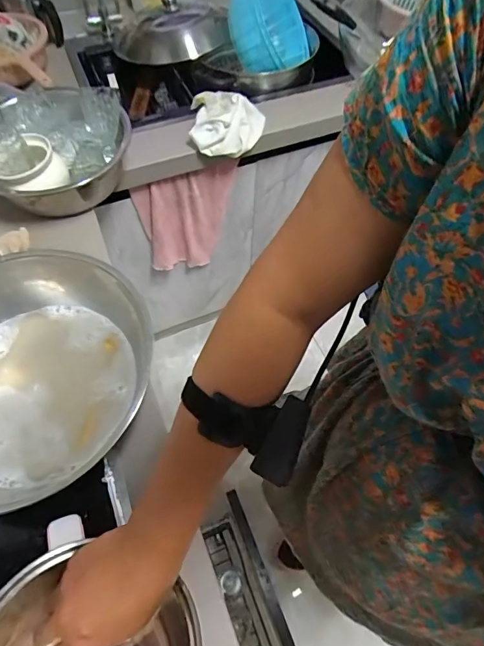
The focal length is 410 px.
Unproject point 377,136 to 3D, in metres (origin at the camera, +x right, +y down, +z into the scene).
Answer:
(0.079, -0.108, 0.233)

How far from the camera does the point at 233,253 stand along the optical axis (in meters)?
1.212

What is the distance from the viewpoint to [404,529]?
325mm

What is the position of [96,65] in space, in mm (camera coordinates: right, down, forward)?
(-382, -676, 1051)

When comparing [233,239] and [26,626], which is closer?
[26,626]

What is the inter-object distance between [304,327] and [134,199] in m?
0.684

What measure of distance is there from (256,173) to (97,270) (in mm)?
547

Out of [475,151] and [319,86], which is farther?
[319,86]

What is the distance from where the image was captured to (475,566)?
291 millimetres

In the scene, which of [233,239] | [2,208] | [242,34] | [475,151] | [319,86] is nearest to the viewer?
[475,151]

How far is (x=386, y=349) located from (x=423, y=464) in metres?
0.107

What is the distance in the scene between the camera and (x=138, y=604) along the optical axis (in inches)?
12.80

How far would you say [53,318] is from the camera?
616 mm

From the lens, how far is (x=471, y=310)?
238 millimetres

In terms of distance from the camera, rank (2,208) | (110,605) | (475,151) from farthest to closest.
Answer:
1. (2,208)
2. (110,605)
3. (475,151)

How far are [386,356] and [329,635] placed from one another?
1126 millimetres

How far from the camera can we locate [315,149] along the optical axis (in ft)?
3.237

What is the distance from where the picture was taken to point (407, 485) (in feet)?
1.038

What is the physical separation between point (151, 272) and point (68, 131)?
0.453 metres

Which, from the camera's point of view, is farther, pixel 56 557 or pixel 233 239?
pixel 233 239

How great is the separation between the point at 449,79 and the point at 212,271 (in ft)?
3.452

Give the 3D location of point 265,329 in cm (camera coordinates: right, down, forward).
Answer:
(1.9, 0.5, 32.9)

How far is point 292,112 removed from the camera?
91.4 centimetres
